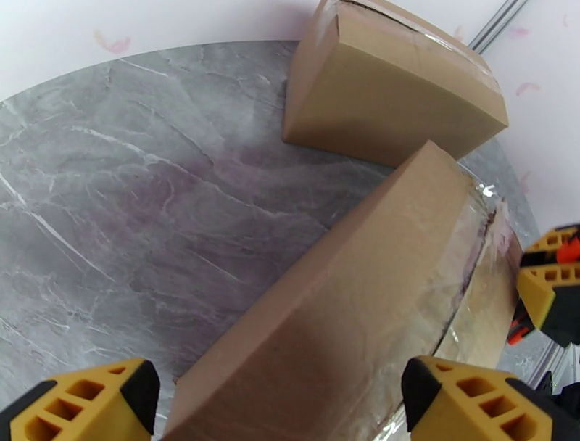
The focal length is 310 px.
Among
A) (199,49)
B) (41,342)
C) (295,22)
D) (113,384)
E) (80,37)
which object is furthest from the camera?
(295,22)

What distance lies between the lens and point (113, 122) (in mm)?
298

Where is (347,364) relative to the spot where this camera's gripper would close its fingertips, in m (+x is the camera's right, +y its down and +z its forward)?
(0.023, 0.007, 0.021)

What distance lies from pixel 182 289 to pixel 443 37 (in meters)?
0.389

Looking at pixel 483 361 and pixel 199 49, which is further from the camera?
pixel 199 49

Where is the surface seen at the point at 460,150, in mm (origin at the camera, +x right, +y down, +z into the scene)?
(221, -95, 326)

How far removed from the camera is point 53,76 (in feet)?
0.947

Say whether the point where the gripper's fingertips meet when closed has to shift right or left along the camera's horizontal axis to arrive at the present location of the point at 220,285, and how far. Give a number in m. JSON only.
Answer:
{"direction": "left", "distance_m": 0.061}

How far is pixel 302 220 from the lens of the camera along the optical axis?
32.2 cm

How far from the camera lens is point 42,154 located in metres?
0.257

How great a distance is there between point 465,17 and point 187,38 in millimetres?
591

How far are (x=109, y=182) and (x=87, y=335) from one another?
0.154 meters

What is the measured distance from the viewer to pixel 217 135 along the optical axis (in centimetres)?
32.9

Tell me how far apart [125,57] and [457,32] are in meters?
0.693

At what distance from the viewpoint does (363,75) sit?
23.5 cm

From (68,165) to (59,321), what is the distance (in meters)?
0.166

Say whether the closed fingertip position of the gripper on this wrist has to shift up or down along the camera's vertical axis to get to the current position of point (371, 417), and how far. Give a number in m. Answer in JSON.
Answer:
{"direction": "down", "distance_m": 0.031}

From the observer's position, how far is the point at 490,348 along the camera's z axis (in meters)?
0.138

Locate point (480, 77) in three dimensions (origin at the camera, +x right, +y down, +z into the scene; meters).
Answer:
(0.224, -0.170, 0.256)

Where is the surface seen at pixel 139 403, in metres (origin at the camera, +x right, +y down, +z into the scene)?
(-0.045, 0.055, 0.074)

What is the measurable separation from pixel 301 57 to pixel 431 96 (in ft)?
0.532

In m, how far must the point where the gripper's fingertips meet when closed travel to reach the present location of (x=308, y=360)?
0.020

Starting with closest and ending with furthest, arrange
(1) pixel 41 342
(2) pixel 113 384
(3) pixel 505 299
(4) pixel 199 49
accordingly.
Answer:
(2) pixel 113 384 < (3) pixel 505 299 < (1) pixel 41 342 < (4) pixel 199 49

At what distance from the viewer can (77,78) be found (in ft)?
0.990

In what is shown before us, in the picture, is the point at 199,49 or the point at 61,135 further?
the point at 199,49

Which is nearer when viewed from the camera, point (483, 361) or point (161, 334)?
point (483, 361)

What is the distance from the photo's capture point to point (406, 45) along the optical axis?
226 mm
